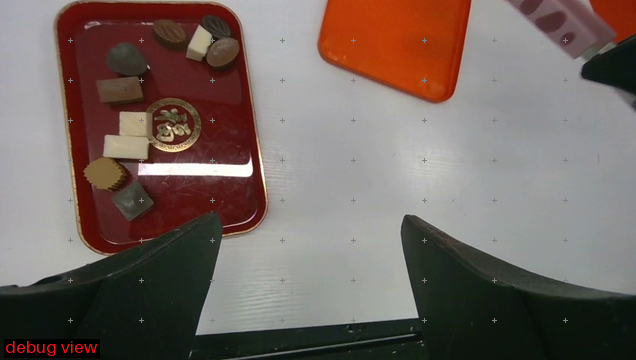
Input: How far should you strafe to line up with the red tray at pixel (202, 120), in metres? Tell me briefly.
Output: Just about 0.121 meters to the left.
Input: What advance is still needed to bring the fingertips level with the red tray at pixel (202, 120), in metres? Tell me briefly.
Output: Close to 0.179 meters.
